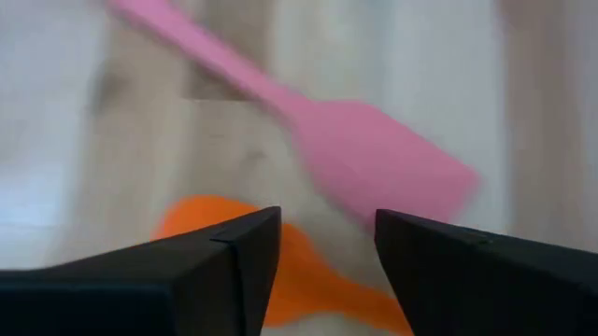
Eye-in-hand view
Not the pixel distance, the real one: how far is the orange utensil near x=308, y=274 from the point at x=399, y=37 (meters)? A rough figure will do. ~0.11 m
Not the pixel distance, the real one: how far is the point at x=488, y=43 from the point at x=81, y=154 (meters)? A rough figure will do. ~0.18 m
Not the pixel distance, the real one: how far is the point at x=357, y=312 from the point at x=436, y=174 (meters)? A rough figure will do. ~0.06 m
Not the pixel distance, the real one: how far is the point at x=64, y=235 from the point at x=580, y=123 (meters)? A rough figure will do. ~0.21 m
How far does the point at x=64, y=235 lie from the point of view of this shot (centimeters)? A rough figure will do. ~13 cm
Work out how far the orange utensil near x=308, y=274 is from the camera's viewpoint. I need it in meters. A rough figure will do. ~0.11 m
